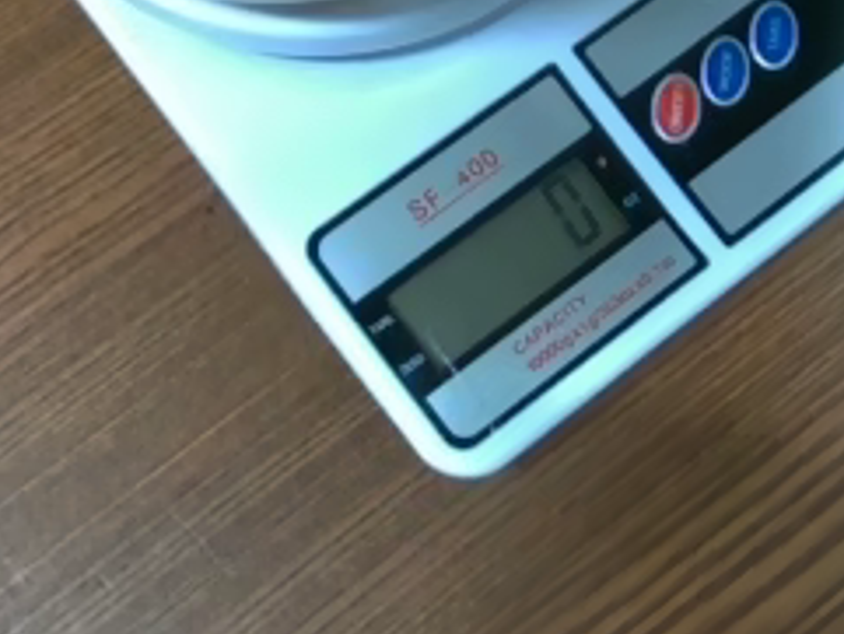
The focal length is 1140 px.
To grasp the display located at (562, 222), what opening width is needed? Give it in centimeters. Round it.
~2 cm
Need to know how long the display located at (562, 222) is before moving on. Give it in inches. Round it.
~2 in
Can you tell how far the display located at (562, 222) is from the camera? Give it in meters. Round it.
~0.24 m
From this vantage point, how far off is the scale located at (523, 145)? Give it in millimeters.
~246 mm
